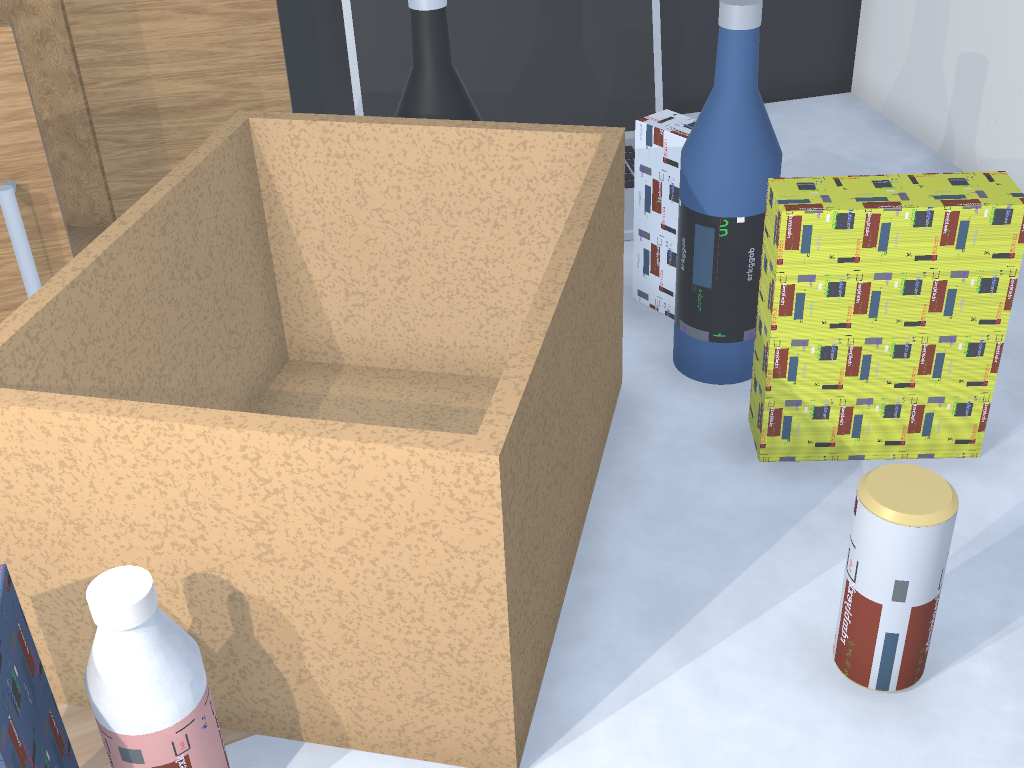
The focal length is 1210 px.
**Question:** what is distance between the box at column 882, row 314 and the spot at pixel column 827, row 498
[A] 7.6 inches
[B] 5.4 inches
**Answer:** B

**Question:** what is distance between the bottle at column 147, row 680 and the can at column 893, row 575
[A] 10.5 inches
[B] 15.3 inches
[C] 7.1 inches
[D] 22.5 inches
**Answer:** B

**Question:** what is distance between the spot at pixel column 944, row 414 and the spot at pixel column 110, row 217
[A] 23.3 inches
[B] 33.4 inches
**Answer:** B

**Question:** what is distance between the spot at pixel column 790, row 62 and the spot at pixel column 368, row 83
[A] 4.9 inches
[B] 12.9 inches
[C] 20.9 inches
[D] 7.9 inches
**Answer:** C

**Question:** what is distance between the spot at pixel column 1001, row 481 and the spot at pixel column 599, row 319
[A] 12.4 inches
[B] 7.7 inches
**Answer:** A

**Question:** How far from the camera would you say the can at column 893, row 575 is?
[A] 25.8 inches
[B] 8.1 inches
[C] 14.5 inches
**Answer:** A

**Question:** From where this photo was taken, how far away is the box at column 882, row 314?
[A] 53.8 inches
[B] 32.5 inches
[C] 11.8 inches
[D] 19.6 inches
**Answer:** B

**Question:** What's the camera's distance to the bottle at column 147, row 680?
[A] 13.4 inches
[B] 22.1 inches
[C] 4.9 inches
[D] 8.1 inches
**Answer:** B

